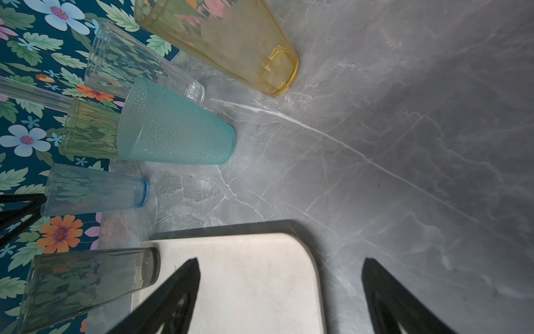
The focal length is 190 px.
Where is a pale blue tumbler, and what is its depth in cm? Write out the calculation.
Position in the image: (171, 131)
Endpoints: (161, 162), (191, 102)
Span in the image = sqrt((191 - 161)^2 + (162 - 102)^2) = 67 px
Real span: about 7.0 cm
Depth = focal length * real span / span in the image = 190 * 7.0 / 67 = 19.9 cm
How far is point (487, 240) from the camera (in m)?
0.113
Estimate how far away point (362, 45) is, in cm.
17.9
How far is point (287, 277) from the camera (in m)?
0.182
